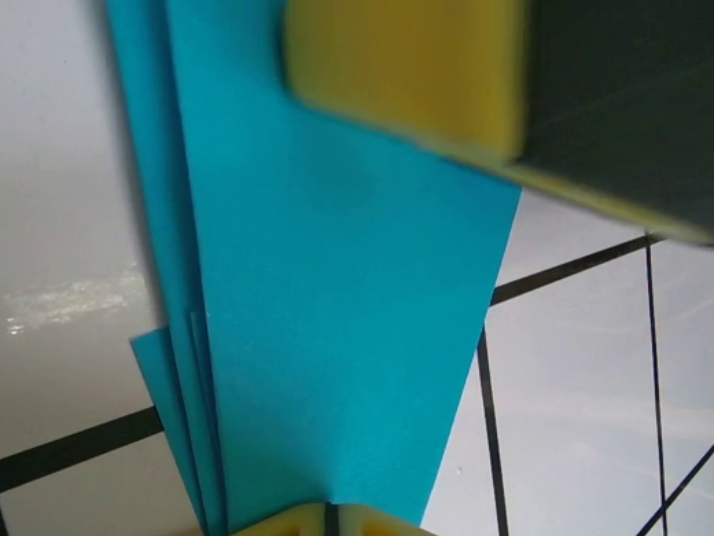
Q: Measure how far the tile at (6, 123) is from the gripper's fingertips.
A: Roughly 77 millimetres.
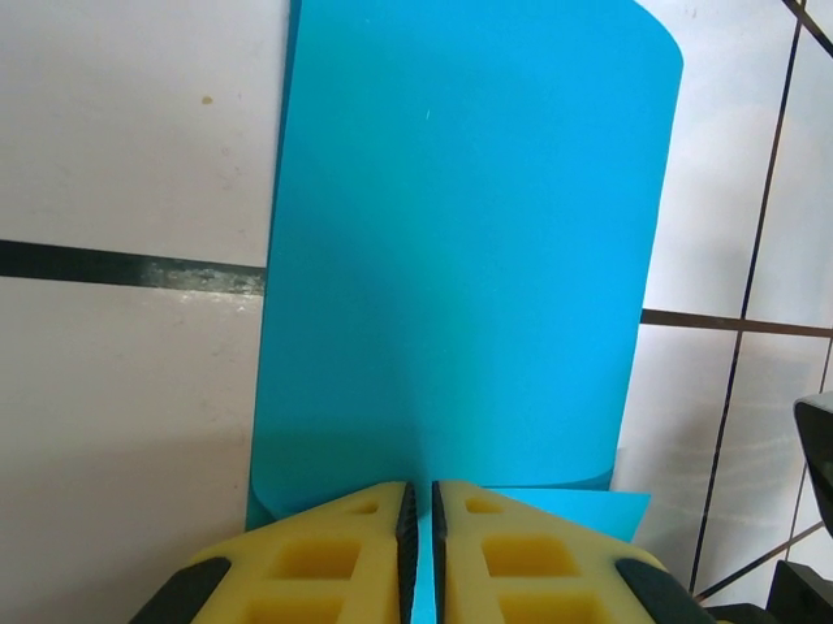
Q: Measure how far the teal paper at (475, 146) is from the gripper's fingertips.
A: Roughly 65 millimetres.
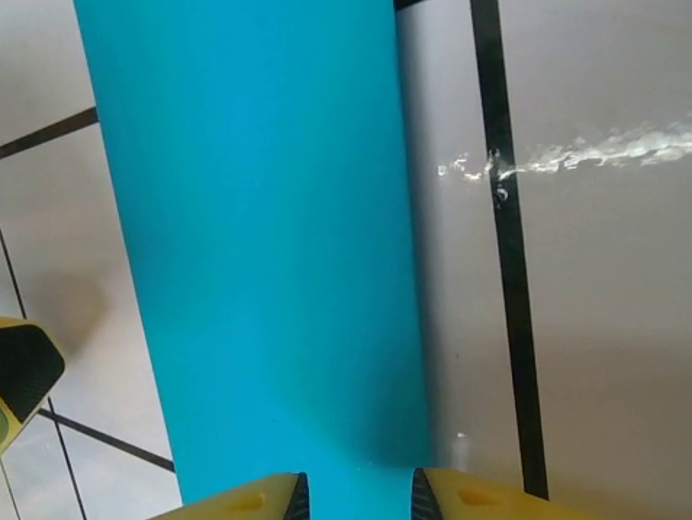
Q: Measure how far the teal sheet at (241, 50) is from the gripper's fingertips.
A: Roughly 80 millimetres.
